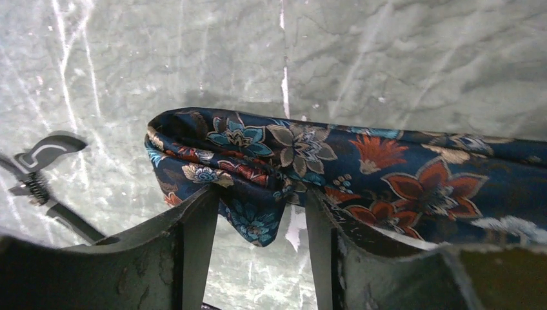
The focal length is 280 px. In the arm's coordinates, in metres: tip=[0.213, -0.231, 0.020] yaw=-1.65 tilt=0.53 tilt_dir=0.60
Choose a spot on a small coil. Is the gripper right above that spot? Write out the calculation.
Small coil: at (35, 182)
Spot straight below the gripper: (261, 189)
Gap right in the picture ~ -0.250 m
Gap up in the picture ~ -0.066 m, ignoring height (the point only appears above the landing spot because of the viewpoint)
Picture right, in the arm's axes = (cos(yaw), sin(yaw)) = (cos(-1.65), sin(-1.65)) = (-0.079, -0.997)
Picture up, in the arm's axes = (-sin(yaw), cos(yaw)) = (0.997, -0.079)
Move = gap right * picture right + gap up * picture up = -0.250 * (-0.079, -0.997) + (-0.066) * (0.997, -0.079) = (-0.046, 0.254) m
Target = tip + move = (0.213, -0.231) + (-0.046, 0.254) = (0.167, 0.023) m
Length of the move = sqrt((-0.046)**2 + 0.254**2) = 0.258 m
Lined up (within 0.02 m)? 0.258 >= 0.02, so no
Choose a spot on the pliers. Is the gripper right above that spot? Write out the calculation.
Pliers: at (59, 144)
Spot straight below the gripper: (261, 189)
Gap right in the picture ~ -0.175 m
Gap up in the picture ~ -0.009 m, ignoring height (the point only appears above the landing spot because of the viewpoint)
Picture right, in the arm's axes = (cos(yaw), sin(yaw)) = (cos(-1.65), sin(-1.65)) = (-0.079, -0.997)
Picture up, in the arm's axes = (-sin(yaw), cos(yaw)) = (0.997, -0.079)
Move = gap right * picture right + gap up * picture up = -0.175 * (-0.079, -0.997) + (-0.009) * (0.997, -0.079) = (0.005, 0.175) m
Target = tip + move = (0.213, -0.231) + (0.005, 0.175) = (0.218, -0.056) m
Length of the move = sqrt(0.005**2 + 0.175**2) = 0.175 m
Lined up (within 0.02 m)? 0.175 >= 0.02, so no
